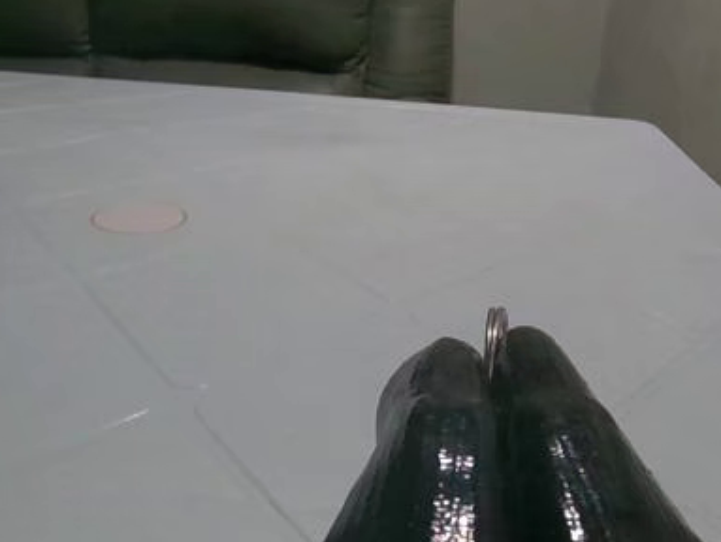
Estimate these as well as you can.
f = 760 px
Could you estimate how far point (448, 424) is from the camera? 0.069 meters
I'd like to know the distance between point (240, 332) and point (509, 253). 0.169 meters
What distance separates point (415, 431) from point (121, 339)? 0.252 meters
quick q: point (388, 334) farther from cam than point (509, 253)? Answer yes or no. no
Find the depth of point (430, 200). 0.496 meters
Range to point (415, 431)? 0.069 meters
